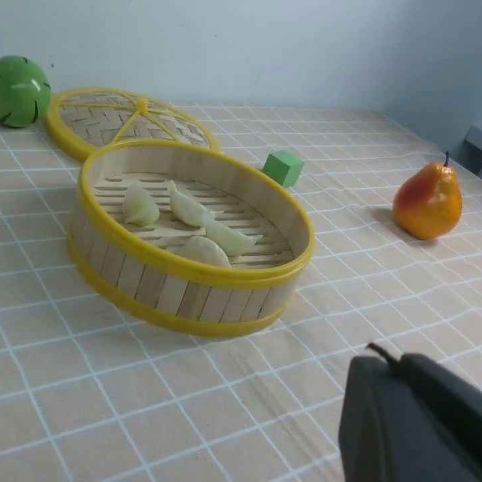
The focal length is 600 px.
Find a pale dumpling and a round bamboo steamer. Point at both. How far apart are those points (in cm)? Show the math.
Pale dumpling: at (140, 205), depth ≈ 54.8 cm
Round bamboo steamer: at (199, 298), depth ≈ 48.1 cm
Offset across the image ≈ 9.3 cm
Depth offset = 54.8 − 48.1 = 6.7 cm
Total distance = √(offset across the image² + depth offset²) = √(9.3² + 6.7²) = 11.5 cm
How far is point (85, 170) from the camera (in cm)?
53.6
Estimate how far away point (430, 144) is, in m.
1.15
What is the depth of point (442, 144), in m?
1.32
